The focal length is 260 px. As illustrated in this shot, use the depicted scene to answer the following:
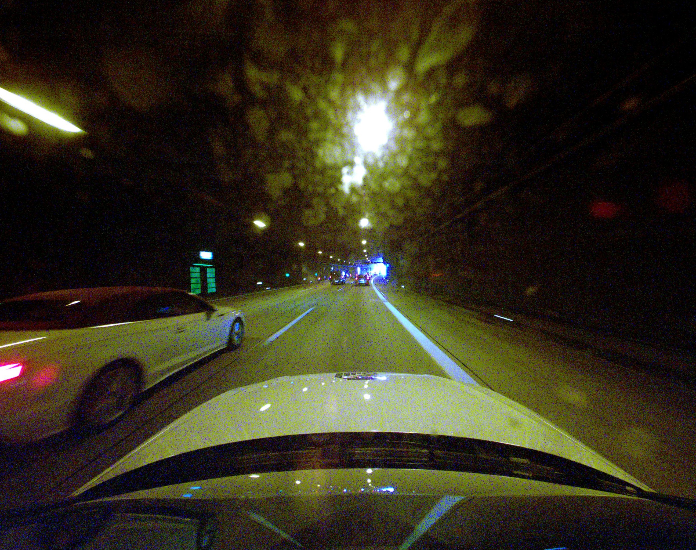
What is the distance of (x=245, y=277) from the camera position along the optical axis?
972 inches

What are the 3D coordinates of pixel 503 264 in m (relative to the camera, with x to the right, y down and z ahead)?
(5.36, -0.31, 9.29)

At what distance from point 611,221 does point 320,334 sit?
262 inches

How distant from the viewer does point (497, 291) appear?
9798mm

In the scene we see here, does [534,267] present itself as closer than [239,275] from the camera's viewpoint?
Yes

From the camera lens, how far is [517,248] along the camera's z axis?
834 centimetres

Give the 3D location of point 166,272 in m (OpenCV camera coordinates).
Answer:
(-10.59, -0.06, 14.84)

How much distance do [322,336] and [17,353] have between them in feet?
16.4

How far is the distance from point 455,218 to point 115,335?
1290 centimetres

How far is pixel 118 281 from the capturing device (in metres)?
11.8

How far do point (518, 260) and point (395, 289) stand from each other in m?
16.9

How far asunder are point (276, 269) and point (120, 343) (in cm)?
3155

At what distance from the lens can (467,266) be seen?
12.4 metres

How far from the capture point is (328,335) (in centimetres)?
647

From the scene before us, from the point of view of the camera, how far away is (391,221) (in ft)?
60.8

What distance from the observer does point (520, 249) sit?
8286 mm

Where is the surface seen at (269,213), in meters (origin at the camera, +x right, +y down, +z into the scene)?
(-4.68, -3.30, 14.62)

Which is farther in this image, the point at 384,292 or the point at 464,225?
the point at 384,292

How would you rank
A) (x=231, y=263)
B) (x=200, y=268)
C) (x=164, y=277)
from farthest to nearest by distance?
(x=231, y=263), (x=200, y=268), (x=164, y=277)

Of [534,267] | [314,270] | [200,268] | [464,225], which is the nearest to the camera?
[534,267]

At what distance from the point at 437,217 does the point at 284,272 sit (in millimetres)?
26687

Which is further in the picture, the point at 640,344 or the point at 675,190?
the point at 640,344

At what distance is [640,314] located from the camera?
4.80 metres
